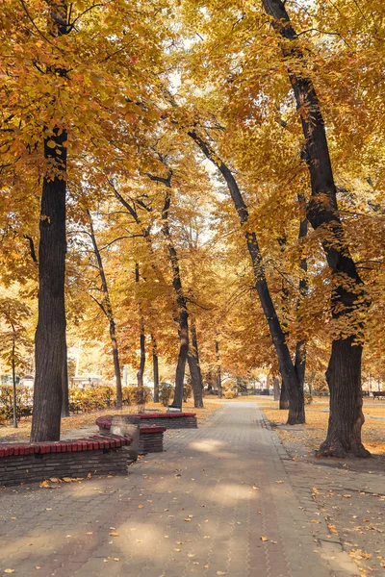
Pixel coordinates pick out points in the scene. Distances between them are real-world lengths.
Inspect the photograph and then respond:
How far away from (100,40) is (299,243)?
5451 millimetres

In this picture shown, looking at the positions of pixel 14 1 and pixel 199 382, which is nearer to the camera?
pixel 14 1

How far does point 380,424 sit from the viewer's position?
19.7m

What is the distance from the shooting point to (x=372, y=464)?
9633 millimetres

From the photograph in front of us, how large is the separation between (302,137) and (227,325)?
16795 millimetres

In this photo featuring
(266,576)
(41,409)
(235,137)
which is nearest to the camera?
(266,576)

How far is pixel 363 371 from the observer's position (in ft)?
160

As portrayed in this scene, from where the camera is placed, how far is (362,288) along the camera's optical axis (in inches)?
382

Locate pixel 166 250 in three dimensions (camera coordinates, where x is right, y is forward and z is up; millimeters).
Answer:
(-1109, 22141, 1653)

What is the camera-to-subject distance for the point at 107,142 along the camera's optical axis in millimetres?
7934

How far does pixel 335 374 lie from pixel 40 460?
6.12 metres

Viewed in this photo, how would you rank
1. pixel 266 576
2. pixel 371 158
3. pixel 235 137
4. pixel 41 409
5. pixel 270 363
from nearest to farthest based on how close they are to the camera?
pixel 266 576 → pixel 41 409 → pixel 235 137 → pixel 371 158 → pixel 270 363

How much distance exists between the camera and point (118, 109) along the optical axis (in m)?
7.28

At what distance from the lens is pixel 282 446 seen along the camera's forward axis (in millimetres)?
12320

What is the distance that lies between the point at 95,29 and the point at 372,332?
7789 mm

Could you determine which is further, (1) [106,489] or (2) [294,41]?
(2) [294,41]

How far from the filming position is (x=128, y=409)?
88.2 ft

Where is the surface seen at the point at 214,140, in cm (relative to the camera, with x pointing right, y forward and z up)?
(72, 1684, 489)

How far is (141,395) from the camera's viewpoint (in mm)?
26594

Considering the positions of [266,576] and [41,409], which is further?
[41,409]

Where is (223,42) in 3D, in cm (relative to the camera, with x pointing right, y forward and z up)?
(68, 1111, 537)

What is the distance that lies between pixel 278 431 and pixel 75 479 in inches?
402

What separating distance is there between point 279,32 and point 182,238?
1373cm
